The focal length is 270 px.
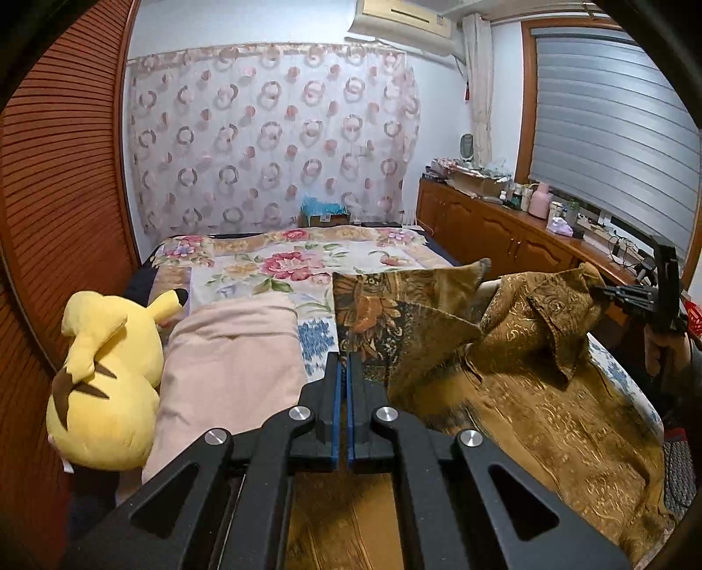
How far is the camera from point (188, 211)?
5.654 feet

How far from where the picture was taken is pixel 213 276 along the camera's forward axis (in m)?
1.002

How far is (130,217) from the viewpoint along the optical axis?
880 mm

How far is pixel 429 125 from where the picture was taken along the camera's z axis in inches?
75.14

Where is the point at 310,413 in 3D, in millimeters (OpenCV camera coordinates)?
(-11, 37, 81)

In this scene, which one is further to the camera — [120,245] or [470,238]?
[470,238]

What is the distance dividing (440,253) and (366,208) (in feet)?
3.069

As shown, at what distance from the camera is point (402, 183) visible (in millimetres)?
2064

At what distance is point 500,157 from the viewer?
1691 mm

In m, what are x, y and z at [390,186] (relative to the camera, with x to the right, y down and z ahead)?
(0.369, -0.895, 2.065)

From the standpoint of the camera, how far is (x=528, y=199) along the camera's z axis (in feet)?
4.775

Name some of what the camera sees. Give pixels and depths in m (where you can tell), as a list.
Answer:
- pink blanket (227, 364): 0.261 m
- yellow plush (105, 377)
- bed (306, 263): 1.136 m

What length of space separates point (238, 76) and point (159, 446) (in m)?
2.096

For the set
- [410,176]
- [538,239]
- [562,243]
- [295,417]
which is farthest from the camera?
[410,176]

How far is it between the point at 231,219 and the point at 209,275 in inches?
41.22

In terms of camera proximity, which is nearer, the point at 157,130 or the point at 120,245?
the point at 120,245

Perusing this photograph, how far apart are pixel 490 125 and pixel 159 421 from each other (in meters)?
2.531

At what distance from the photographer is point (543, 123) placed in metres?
1.262
